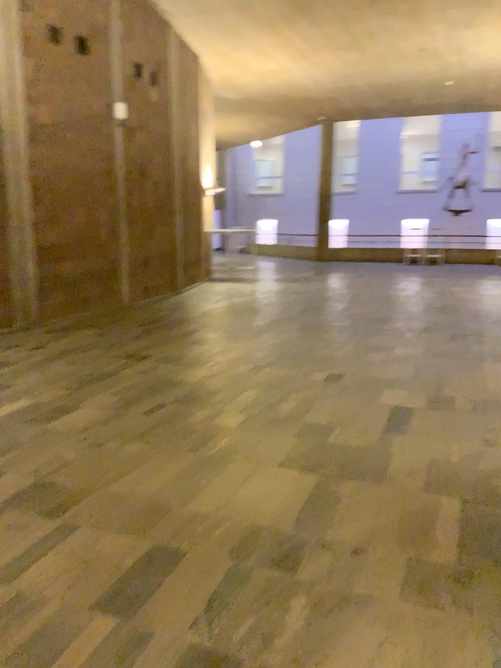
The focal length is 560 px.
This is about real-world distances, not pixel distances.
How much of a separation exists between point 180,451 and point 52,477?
73 cm

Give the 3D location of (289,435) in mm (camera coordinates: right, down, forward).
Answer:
(257, 697, 3547)

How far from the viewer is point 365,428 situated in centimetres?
370

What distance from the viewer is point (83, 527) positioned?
8.13 ft

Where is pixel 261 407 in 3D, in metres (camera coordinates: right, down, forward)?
(0.08, 0.59, 4.09)

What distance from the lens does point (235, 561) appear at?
2252 millimetres

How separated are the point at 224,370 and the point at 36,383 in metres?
1.58

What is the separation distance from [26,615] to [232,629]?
2.38 feet

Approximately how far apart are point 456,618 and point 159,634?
103 cm

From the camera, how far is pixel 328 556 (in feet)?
7.49

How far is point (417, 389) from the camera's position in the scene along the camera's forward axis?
178 inches

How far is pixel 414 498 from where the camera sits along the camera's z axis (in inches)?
108

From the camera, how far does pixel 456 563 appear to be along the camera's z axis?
2229 mm

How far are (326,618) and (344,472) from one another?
3.83 ft

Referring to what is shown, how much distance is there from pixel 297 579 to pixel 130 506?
3.02 ft

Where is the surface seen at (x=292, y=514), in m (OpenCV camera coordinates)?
(0.20, 0.88, 2.61)

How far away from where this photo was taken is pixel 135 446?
3361mm

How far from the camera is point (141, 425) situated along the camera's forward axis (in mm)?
3695
